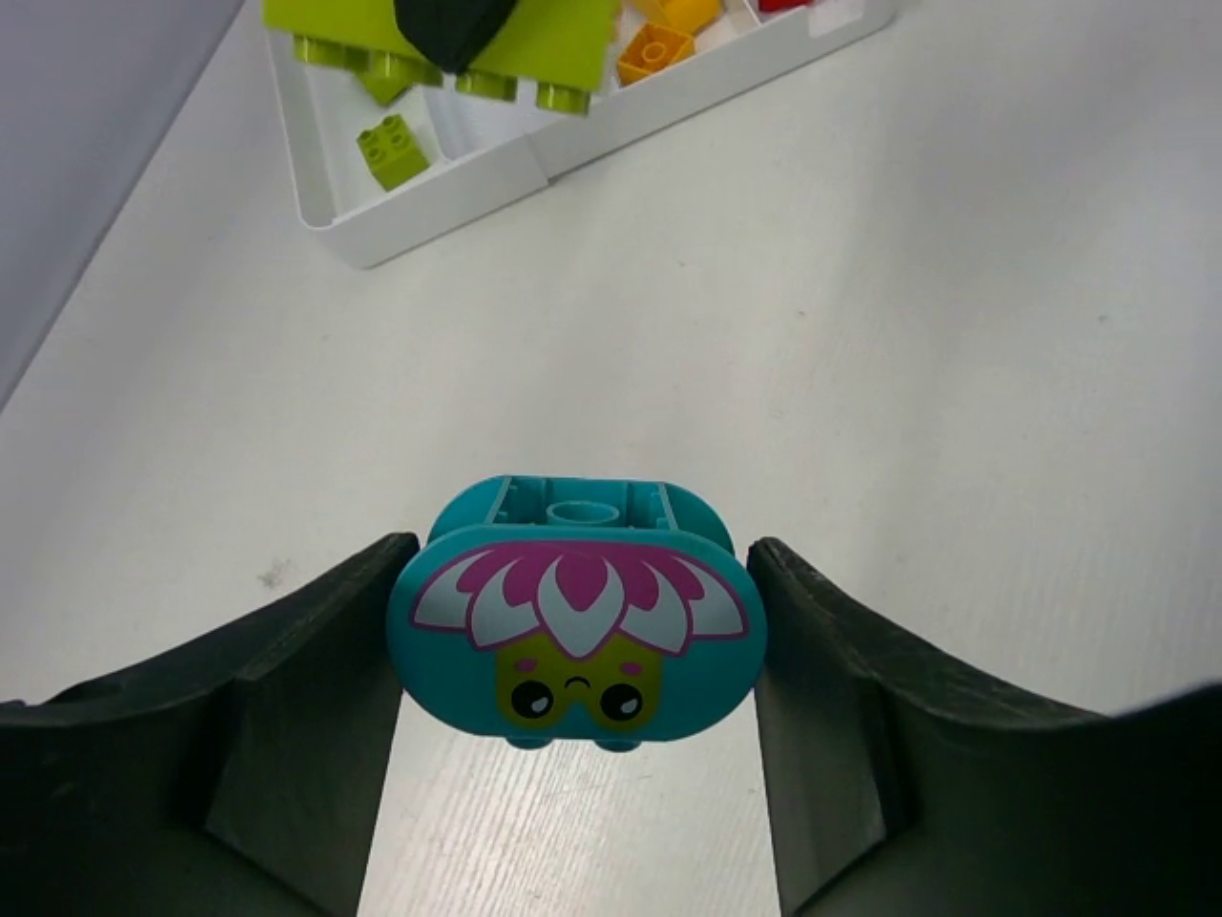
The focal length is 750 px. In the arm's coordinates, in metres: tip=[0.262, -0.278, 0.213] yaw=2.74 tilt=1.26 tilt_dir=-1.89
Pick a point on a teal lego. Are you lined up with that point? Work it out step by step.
Teal lego: at (577, 631)
Where the gripper would land if it went straight down: (575, 555)
Gap right in the picture ≈ 0.008 m
Gap up in the picture ≈ -0.019 m
Picture right, in the arm's axes = (cos(yaw), sin(yaw)) = (cos(2.74), sin(2.74)) = (-0.920, 0.391)
Picture up, in the arm's axes = (-sin(yaw), cos(yaw)) = (-0.391, -0.920)
Move = gap right × picture right + gap up × picture up = 0.008 × (-0.920, 0.391) + (-0.019) × (-0.391, -0.920) = (0.000, 0.021) m
New position = tip + move = (0.262, -0.278) + (0.000, 0.021) = (0.262, -0.257) m
Length of the move = √(0.000² + 0.021²) = 0.021 m
Lined up (within 0.02 m)? 0.021 ≥ 0.02, so no
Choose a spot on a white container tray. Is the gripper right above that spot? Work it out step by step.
White container tray: at (440, 191)
Where the gripper would land if it went straight down: (575, 555)
Gap right in the picture ≈ -0.127 m
Gap up in the picture ≈ 0.249 m
Picture right, in the arm's axes = (cos(yaw), sin(yaw)) = (cos(2.74), sin(2.74)) = (-0.920, 0.391)
Picture up, in the arm's axes = (-sin(yaw), cos(yaw)) = (-0.391, -0.920)
Move = gap right × picture right + gap up × picture up = -0.127 × (-0.920, 0.391) + 0.249 × (-0.391, -0.920) = (0.019, -0.279) m
New position = tip + move = (0.262, -0.278) + (0.019, -0.279) = (0.281, -0.557) m
Length of the move = √(0.019² + (-0.279)²) = 0.280 m
Lined up (within 0.02 m)? 0.280 ≥ 0.02, so no
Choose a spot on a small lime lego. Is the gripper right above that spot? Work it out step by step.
Small lime lego: at (400, 151)
Where the gripper would land if it went straight down: (575, 555)
Gap right in the picture ≈ -0.161 m
Gap up in the picture ≈ 0.292 m
Picture right, in the arm's axes = (cos(yaw), sin(yaw)) = (cos(2.74), sin(2.74)) = (-0.920, 0.391)
Picture up, in the arm's axes = (-sin(yaw), cos(yaw)) = (-0.391, -0.920)
Move = gap right × picture right + gap up × picture up = -0.161 × (-0.920, 0.391) + 0.292 × (-0.391, -0.920) = (0.034, -0.332) m
New position = tip + move = (0.262, -0.278) + (0.034, -0.332) = (0.296, -0.610) m
Length of the move = √(0.034² + (-0.332)²) = 0.334 m
Lined up (within 0.02 m)? 0.334 ≥ 0.02, so no
